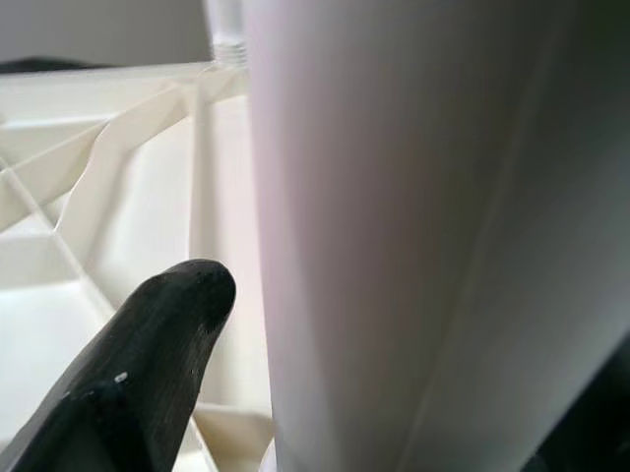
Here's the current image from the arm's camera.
What's the z-distance of the surface at [169, 456] from the camera? Tell me briefly. I'd say 6.2 centimeters.
camera distance: the surface at [598, 217] less than the surface at [175, 279]? Yes.
How far back from the lens is the surface at [410, 130]? Tell me briefly. Looks like 4.0 centimeters.
From the camera, how far is the surface at [403, 183]? Tell me briefly. That's 4.3 centimeters.
